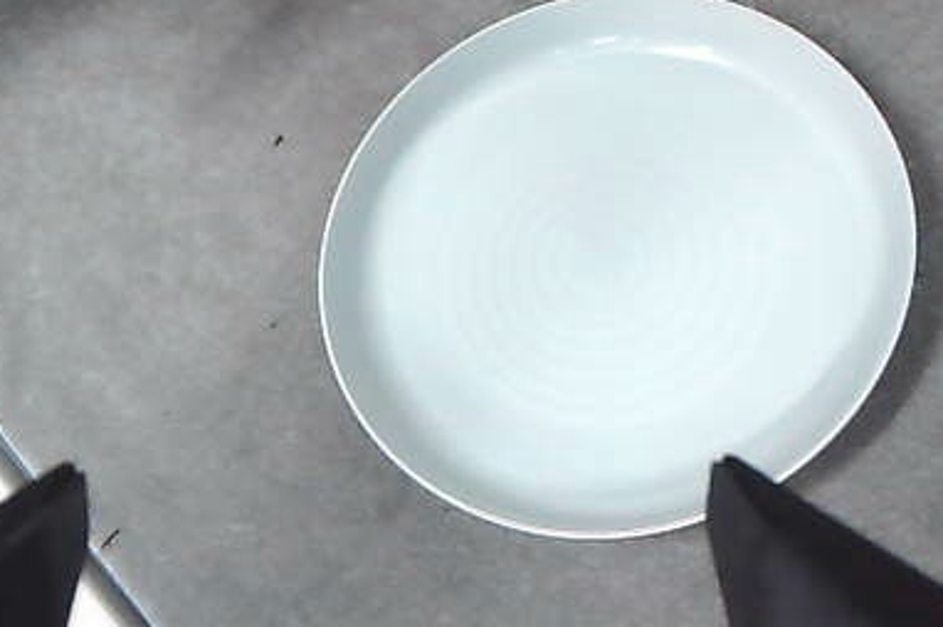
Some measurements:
### If I wanted my jaws lined up with the plate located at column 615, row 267, how far would I slide sideways? A rough figure will do. Write numbers in words.
Right: three inches.

### What's the depth to the plate? A rough figure will do. Write numbers in words.
Fourteen inches.

